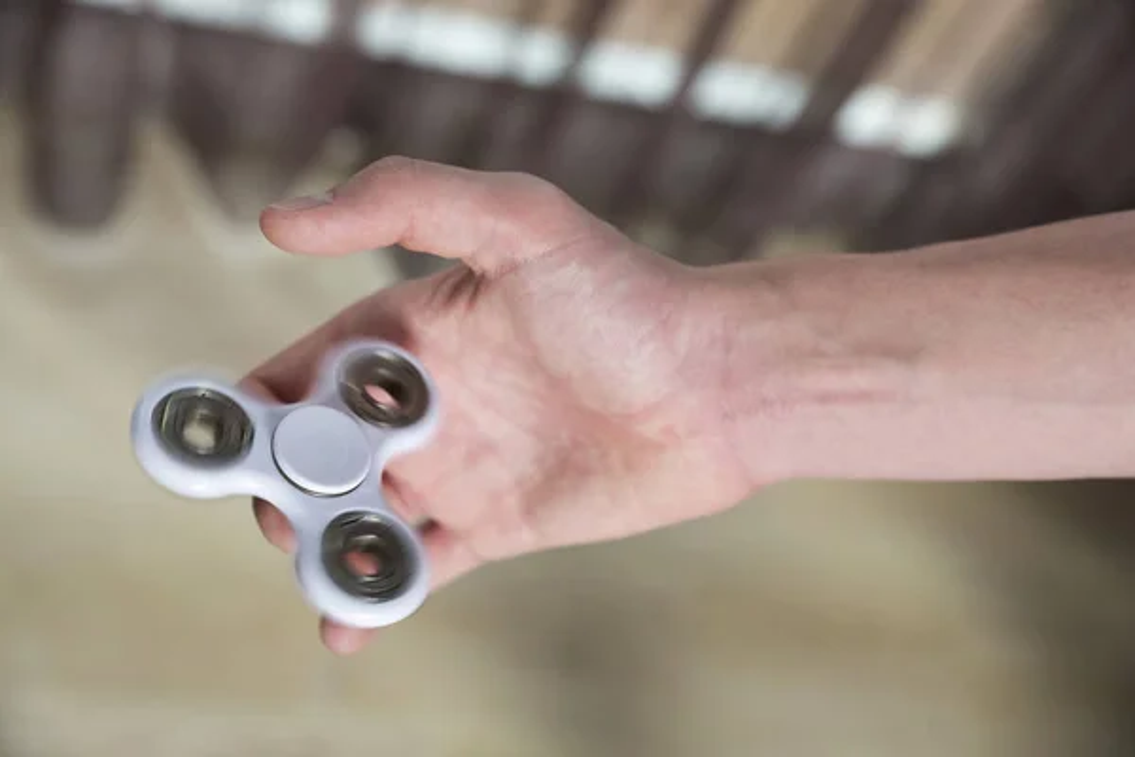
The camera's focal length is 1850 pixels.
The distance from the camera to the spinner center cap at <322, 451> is 436mm.
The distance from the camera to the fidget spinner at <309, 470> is 432mm.
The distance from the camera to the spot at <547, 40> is 610mm.
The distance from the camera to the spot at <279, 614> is 569mm.
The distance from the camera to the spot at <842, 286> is 477mm.
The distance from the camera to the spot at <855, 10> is 617mm.
